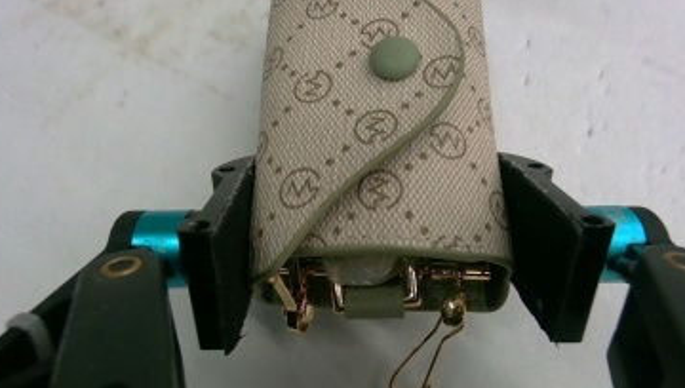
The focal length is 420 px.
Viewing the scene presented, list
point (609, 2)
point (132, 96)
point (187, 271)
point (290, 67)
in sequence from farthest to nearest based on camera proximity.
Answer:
point (609, 2) > point (132, 96) > point (290, 67) > point (187, 271)

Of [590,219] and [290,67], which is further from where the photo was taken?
[290,67]

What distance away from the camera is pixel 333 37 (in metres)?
0.099

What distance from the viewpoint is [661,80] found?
0.150 meters

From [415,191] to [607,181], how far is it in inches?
3.34

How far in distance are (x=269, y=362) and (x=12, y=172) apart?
0.337 ft

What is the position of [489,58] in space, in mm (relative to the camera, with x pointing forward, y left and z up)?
(154, -55, 50)

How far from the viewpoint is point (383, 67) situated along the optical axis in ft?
0.301

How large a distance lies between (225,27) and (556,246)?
0.139 metres

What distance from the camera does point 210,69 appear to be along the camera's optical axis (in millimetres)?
150

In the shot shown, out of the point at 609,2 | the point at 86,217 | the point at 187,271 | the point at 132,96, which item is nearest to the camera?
the point at 187,271

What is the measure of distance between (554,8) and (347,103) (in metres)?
0.125

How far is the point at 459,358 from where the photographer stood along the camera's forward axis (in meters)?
0.107

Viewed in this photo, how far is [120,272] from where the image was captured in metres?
0.065

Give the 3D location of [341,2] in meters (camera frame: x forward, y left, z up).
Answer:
(0.102, 0.000, 0.047)

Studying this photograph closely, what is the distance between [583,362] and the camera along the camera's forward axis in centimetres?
10.7

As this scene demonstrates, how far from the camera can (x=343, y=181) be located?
0.084 meters

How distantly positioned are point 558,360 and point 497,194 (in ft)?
0.173

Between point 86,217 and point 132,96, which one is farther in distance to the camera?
point 132,96

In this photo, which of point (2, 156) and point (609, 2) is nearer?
point (2, 156)

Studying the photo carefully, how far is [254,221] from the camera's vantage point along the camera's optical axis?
8.8 cm

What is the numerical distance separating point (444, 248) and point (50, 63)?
15.6 centimetres

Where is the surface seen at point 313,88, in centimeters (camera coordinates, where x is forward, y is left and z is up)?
(9.5, 0.7, 2.4)
